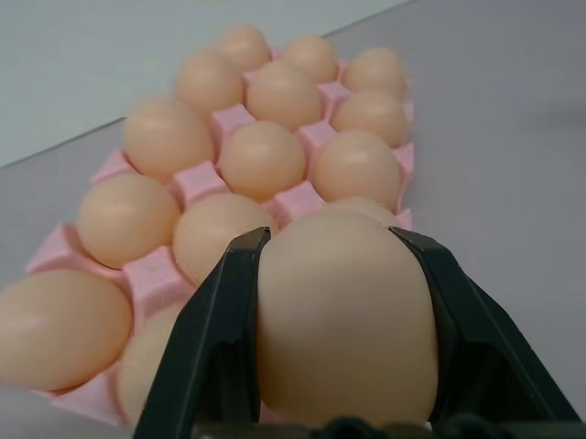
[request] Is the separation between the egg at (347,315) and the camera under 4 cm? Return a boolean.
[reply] false
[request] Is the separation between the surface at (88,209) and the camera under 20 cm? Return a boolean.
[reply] true
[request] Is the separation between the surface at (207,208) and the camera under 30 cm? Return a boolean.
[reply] true
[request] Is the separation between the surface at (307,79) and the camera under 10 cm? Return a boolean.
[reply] false
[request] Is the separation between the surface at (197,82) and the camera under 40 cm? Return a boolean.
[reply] true
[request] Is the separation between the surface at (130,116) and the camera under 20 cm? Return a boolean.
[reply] true
